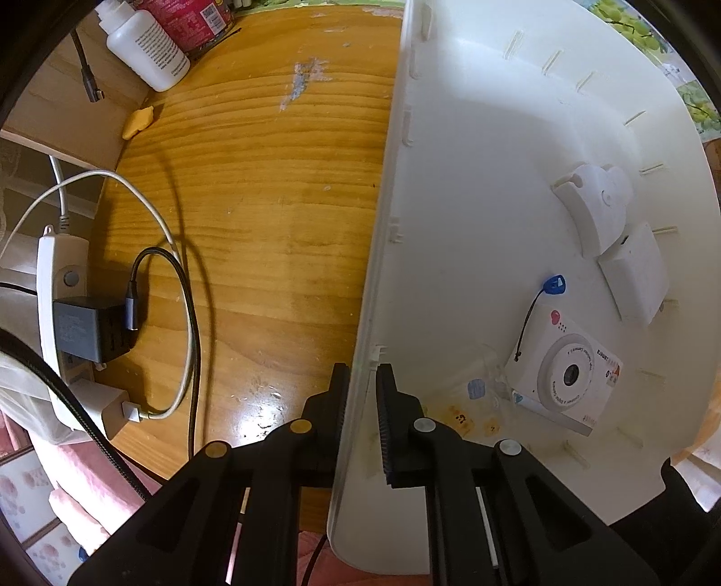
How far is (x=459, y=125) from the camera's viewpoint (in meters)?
0.222

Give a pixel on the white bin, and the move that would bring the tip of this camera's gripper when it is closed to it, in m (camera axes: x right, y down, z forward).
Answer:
[451, 203], offset (0.082, -0.120, 0.095)

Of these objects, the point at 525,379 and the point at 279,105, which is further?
the point at 279,105

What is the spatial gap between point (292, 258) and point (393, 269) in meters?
0.092

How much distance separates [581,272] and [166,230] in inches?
17.11

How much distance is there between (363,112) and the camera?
0.794ft

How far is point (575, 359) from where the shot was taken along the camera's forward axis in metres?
0.193

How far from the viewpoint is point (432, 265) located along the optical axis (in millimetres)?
228

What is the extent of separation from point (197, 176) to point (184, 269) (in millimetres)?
104

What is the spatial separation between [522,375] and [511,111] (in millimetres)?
271

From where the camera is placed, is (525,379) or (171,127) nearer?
(525,379)

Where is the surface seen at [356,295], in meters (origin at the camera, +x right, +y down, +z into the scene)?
(-0.001, -0.004, 0.248)

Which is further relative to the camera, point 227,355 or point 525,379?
point 227,355

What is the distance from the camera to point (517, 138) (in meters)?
0.218

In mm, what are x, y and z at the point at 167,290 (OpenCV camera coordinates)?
(-208, -11, 254)

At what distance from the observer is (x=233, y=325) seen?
25.2 centimetres

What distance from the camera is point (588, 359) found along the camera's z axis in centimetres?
19.1

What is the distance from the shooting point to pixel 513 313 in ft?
0.732
